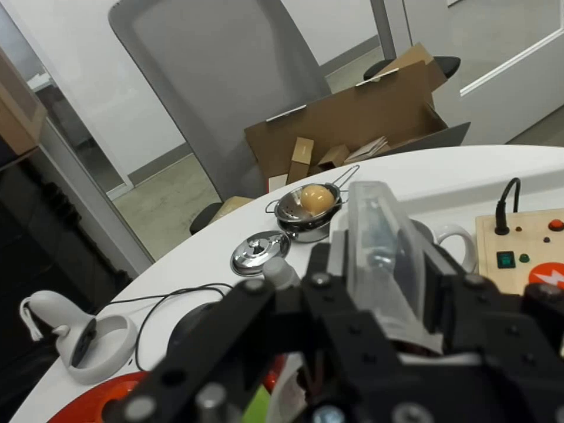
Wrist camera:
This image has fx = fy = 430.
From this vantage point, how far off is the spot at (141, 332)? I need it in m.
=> around 0.62 m
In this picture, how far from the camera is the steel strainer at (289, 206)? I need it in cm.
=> around 66 cm
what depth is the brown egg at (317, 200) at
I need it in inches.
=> around 25 in
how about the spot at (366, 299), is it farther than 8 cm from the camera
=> yes
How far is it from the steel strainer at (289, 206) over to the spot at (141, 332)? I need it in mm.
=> around 282 mm
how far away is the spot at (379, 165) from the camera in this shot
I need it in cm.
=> around 72 cm
